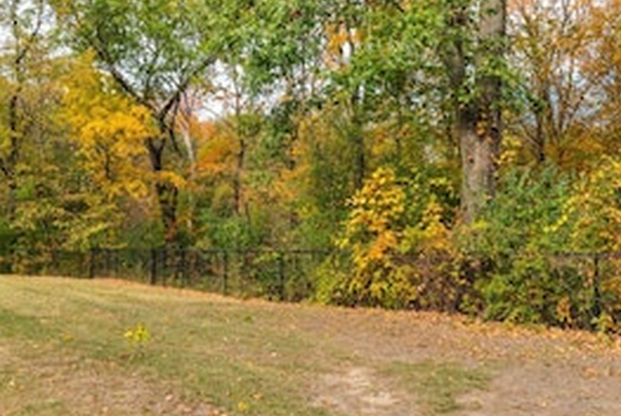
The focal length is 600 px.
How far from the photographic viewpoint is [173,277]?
17695 mm

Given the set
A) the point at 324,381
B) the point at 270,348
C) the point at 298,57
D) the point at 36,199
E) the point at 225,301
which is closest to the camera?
the point at 324,381

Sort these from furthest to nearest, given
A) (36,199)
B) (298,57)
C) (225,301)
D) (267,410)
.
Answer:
(36,199) > (225,301) > (298,57) > (267,410)

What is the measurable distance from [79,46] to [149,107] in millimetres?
3032

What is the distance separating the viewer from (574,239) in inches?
353

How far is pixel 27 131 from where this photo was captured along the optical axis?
72.1ft

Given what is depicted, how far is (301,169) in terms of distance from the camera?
667 inches

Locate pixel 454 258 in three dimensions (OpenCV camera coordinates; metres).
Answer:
(2.50, 0.89, 10.33)

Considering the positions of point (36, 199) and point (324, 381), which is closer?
point (324, 381)

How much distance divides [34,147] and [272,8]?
1566cm

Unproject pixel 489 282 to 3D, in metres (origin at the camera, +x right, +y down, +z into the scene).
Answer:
(2.94, 1.23, 9.74)

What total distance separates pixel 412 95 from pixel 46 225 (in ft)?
49.1

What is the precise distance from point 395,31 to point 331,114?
4573mm

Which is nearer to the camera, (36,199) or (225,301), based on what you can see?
(225,301)

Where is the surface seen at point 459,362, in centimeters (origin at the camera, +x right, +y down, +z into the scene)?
(174, 181, 694)

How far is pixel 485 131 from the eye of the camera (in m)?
10.7

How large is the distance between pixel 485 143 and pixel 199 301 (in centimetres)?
703

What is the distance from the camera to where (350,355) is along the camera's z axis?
733 centimetres

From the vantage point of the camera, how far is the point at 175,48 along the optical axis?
20.8 meters

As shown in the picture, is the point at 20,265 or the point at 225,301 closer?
the point at 225,301

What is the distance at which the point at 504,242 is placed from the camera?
9.67 metres

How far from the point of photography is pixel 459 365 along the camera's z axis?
6824mm

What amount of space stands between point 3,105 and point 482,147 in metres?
17.6
